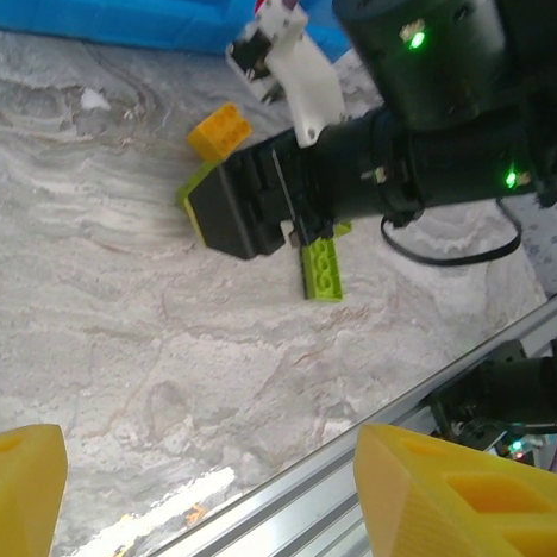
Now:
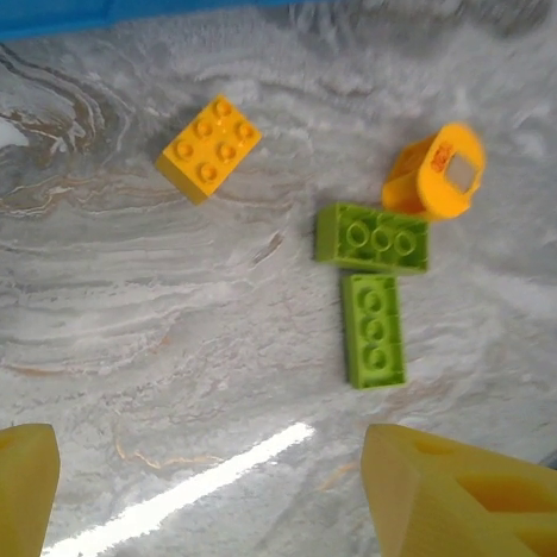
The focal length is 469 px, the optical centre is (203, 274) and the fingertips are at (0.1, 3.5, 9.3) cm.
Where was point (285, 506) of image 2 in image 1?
[271, 373]
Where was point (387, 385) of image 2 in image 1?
[331, 300]
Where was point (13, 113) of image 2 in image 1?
[101, 89]
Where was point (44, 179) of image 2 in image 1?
[119, 132]
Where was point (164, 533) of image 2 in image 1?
[194, 375]
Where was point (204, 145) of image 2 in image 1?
[220, 129]
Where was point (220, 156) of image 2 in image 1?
[230, 136]
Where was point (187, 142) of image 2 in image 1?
[212, 123]
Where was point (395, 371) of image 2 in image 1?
[336, 293]
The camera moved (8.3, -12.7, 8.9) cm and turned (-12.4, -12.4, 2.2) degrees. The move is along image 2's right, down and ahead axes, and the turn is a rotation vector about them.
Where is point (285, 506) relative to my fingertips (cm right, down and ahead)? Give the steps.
Same point in image 1: (271, 373)
Lens distortion: small
Without the rotation = (271, 373) rotated by (12.4, 12.4, -2.2) degrees = (379, 268)
Parallax in y = 268 - 506 = -238 px
Pixels from centre = 268 - 274 = -6 px
Depth = (focal length × move down - pixels from centre × move ahead) / parallax = (469 × (-12.7) - (-6) × 8.9) / (-238) = (-5956.3 - (-53.4)) / (-238) = -5902.9 / (-238) = 24.8 cm
Right of the camera = (x - centre x) × depth / focal length = (285 - 203) × 24.8 / 469 = 4.3 cm
Down from the camera = (y - centre y) × depth / focal length = (506 - 274) × 24.8 / 469 = 12.3 cm
Offset = (right, down, depth) - fingertips = (4.3, 12.3, 24.8) - (0.1, 3.5, 9.3) = (4.2, 8.8, 15.5) cm
Would closing now pinch that exact spot? no
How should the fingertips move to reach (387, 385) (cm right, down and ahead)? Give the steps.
Same point in image 1: (331, 300)
Lens distortion: small
Without the rotation = (331, 300) rotated by (12.4, 12.4, -2.2) degrees = (451, 188)
Parallax in y = 188 - 385 = -197 px
Pixels from centre = 188 - 274 = -86 px
Depth = (focal length × move down - pixels from centre × move ahead) / parallax = (469 × (-12.7) - (-86) × 8.9) / (-197) = (-5956.3 - (-765.4)) / (-197) = -5190.9 / (-197) = 26.3 cm
Right of the camera = (x - centre x) × depth / focal length = (387 - 203) × 26.3 / 469 = 10.3 cm
Down from the camera = (y - centre y) × depth / focal length = (385 - 274) × 26.3 / 469 = 6.2 cm
Offset = (right, down, depth) - fingertips = (10.3, 6.2, 26.3) - (0.1, 3.5, 9.3) = (10.2, 2.7, 17.0) cm
Would closing now pinch that exact spot? no
